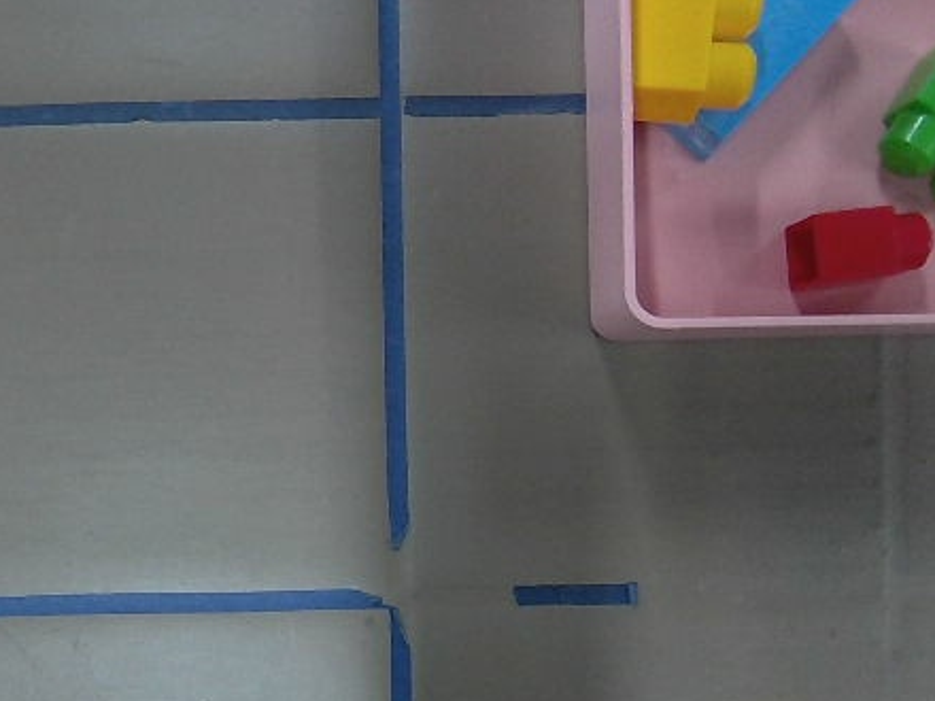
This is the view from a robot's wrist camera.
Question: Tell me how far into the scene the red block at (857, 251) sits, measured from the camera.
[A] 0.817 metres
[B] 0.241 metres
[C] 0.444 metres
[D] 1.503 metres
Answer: [C] 0.444 metres

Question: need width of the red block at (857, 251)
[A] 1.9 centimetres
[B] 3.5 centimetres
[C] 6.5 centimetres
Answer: [B] 3.5 centimetres

